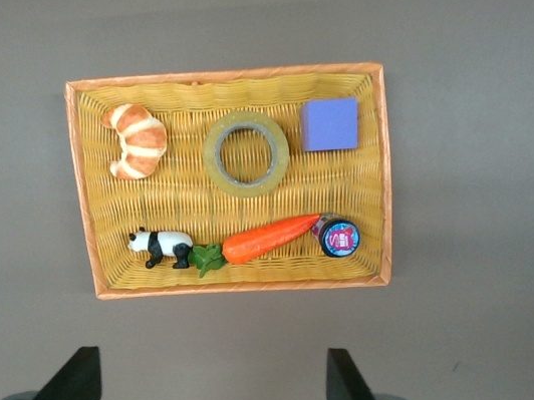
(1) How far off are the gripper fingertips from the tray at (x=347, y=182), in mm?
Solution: 431
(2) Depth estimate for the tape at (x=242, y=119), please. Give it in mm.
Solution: 490
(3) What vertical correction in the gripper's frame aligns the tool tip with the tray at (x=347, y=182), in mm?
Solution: up 87
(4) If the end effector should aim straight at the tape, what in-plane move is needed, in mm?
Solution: right 15, then up 165
